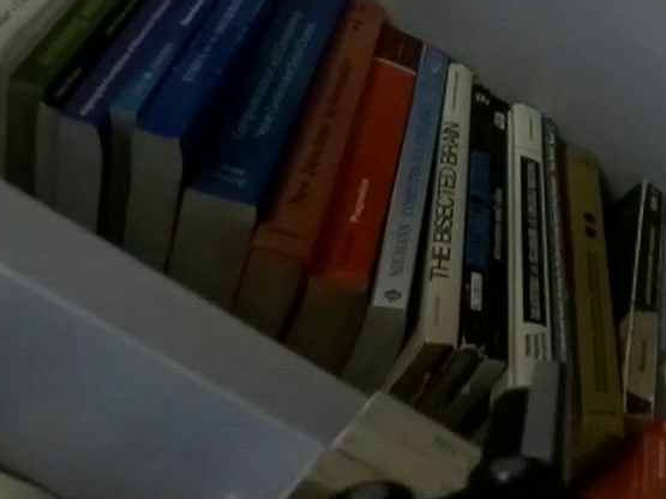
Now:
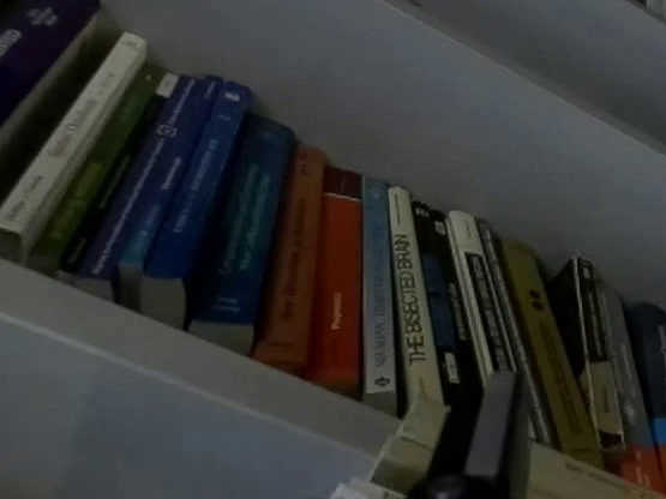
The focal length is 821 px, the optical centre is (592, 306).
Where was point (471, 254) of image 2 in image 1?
[527, 159]
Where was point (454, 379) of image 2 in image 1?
[475, 306]
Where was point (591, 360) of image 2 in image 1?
[636, 307]
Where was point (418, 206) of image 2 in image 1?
[479, 91]
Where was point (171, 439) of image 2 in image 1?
[76, 369]
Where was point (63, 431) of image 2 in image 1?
out of view
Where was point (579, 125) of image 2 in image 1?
out of view
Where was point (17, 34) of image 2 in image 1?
out of view
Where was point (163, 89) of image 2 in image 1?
out of view
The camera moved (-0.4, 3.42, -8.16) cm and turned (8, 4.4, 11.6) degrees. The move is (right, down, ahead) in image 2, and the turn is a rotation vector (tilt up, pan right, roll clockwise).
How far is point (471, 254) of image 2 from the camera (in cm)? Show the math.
Same point in image 1: (527, 159)
Lens distortion: small
With the camera's turn undone = (527, 159) rotated by (-8, -4.4, -11.6) degrees = (448, 296)
Parallax in y = 296 - 254 = 42 px
Pixels from centre = 296 - 306 = -10 px
Depth = (focal length * move down - pixels from centre * move ahead) / parallax = (821 * 3.42 - (-10) * (-8.16)) / 42 = (2807.82 - 81.6) / 42 = 2726.22 / 42 = 64.9 cm
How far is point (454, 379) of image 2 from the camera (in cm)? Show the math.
Same point in image 1: (475, 306)
Lens distortion: small
With the camera's turn undone = (475, 306) rotated by (-8, -4.4, -11.6) degrees = (423, 452)
Parallax in y = 452 - 379 = 73 px
Pixels from centre = 452 - 306 = 146 px
Depth = (focal length * move down - pixels from centre * move ahead) / parallax = (821 * 3.42 - 146 * (-8.16)) / 73 = (2807.82 - (-1191.36)) / 73 = 3999.18 / 73 = 54.8 cm
